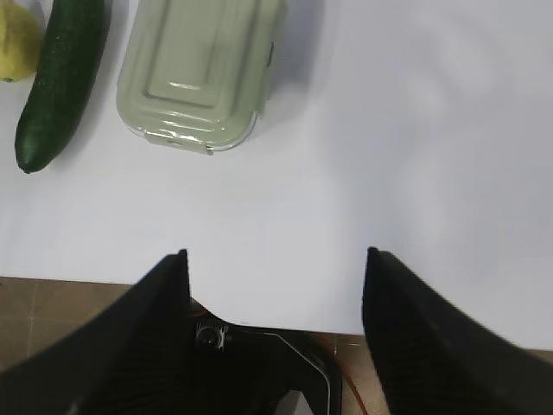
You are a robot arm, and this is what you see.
**To extend this photo's scene beyond the cucumber, continuing away from the gripper, should I add canvas on the left or right edge?**
Left.

**After spinning the image a full circle, would the cucumber lie left or right of centre?**
Left.

